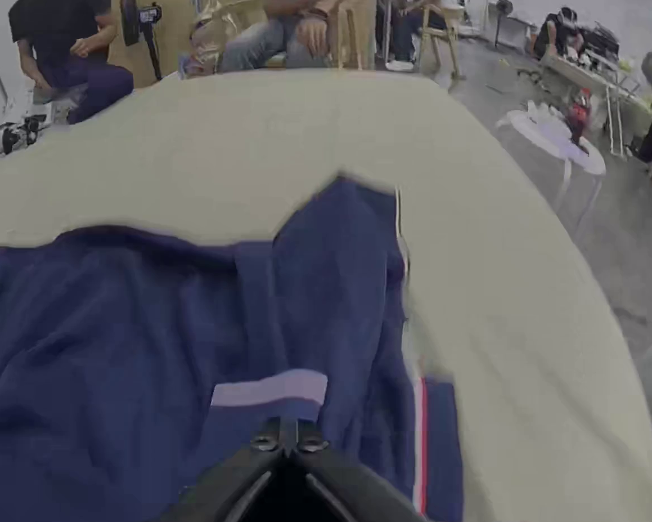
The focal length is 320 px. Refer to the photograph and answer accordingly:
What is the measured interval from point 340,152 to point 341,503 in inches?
18.45

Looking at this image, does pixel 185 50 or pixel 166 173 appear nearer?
pixel 166 173

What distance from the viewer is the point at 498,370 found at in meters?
0.247

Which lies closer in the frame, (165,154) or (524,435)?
(524,435)

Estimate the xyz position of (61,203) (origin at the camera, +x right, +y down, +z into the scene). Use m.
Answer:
(-0.422, -0.105, 0.395)

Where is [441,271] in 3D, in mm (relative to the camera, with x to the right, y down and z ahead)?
(120, 10, 319)

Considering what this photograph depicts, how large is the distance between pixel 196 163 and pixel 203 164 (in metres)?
0.014

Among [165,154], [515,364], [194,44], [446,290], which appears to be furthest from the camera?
[194,44]

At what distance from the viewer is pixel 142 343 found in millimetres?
225

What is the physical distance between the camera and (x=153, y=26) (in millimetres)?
1318

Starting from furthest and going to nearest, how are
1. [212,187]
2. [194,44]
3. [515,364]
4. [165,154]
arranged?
[194,44] > [165,154] > [212,187] > [515,364]

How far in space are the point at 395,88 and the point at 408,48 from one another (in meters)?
2.459

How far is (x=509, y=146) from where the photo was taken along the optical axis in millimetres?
759

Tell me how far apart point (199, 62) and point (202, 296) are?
161.3cm

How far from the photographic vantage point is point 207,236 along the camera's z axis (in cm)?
33.7

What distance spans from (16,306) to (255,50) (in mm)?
1149

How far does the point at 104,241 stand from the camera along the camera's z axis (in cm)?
29.2

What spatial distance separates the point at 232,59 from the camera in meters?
0.970

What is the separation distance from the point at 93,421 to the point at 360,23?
5.211ft

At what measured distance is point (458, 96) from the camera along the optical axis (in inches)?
90.86

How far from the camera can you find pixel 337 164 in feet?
1.472

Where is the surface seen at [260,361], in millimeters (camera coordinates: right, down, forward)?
(-44, 69, 209)

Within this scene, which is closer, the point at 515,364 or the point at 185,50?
the point at 515,364
